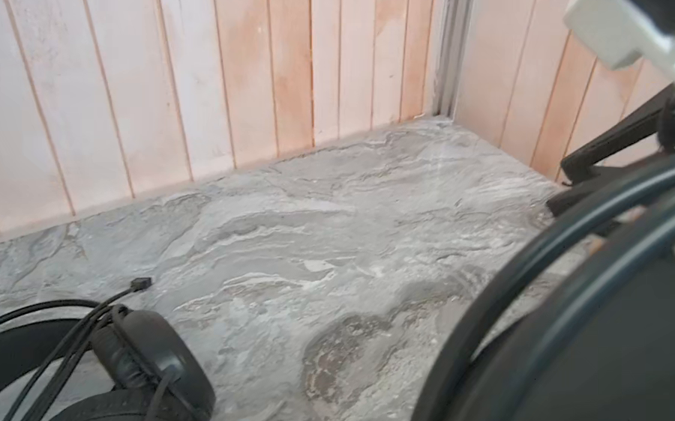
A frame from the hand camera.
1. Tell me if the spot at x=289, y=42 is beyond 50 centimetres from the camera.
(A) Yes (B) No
A
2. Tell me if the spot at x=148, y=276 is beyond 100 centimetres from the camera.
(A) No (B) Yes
A
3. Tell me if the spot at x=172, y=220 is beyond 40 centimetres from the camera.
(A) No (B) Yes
B
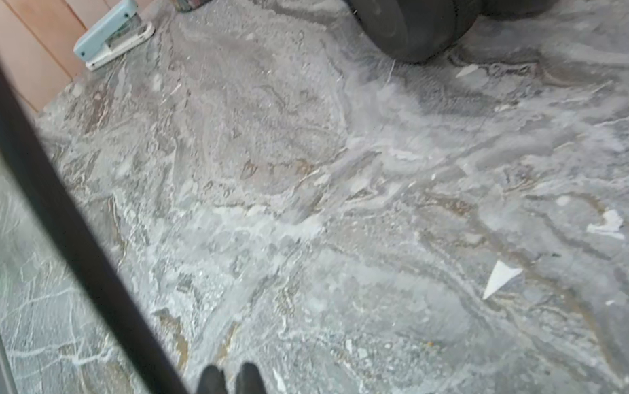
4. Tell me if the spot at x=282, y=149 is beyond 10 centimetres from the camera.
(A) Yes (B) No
A
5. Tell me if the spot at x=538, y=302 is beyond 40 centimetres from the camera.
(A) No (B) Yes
A
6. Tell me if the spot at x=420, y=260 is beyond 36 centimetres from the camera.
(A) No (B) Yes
A
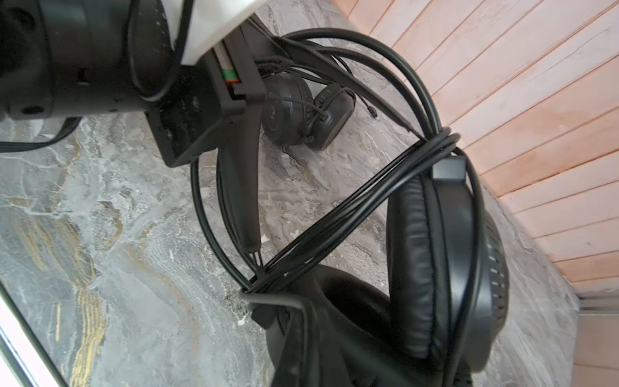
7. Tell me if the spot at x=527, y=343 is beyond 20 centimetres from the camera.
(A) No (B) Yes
B
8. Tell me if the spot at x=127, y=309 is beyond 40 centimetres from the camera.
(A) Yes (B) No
B
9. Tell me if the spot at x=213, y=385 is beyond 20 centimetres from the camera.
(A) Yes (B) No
A
